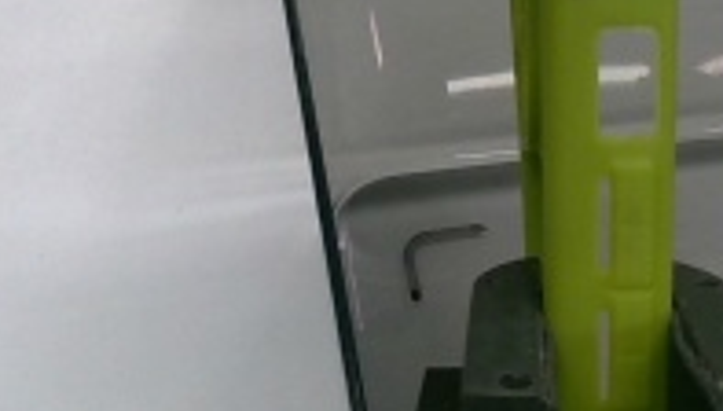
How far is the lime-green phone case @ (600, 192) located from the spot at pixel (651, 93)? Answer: That's roughly 1.2 cm.
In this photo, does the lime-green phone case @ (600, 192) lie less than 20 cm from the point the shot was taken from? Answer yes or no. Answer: yes
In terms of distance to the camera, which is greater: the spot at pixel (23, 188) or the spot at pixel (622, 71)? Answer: The spot at pixel (23, 188), by depth.
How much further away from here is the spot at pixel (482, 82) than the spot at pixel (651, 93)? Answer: The gap is 14.9 cm.
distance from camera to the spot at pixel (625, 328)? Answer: Somewhere near 8.5 cm.
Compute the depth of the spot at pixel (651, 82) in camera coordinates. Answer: 8.2 cm or so.
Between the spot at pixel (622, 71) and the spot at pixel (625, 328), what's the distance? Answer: Somewhere around 2.8 cm.
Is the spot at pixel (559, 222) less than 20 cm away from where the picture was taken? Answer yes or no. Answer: yes
